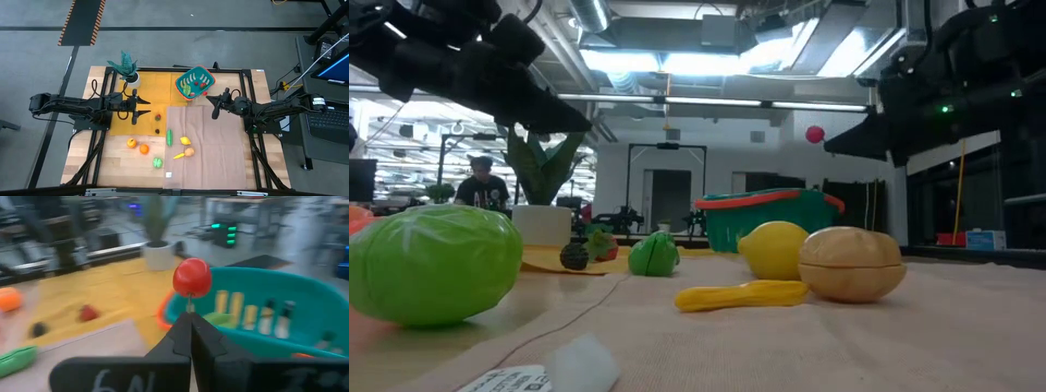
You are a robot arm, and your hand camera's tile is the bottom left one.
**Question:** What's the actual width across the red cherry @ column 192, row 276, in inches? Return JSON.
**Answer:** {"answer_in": 1.0}

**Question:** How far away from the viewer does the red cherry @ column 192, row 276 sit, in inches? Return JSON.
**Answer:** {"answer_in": 4.2}

